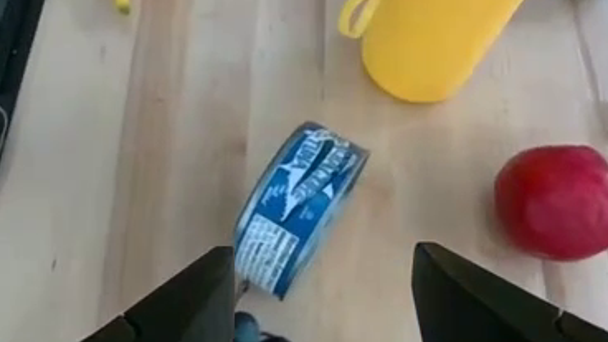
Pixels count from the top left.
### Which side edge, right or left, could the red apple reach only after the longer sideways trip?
left

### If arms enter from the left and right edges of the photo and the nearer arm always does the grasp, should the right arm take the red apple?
yes

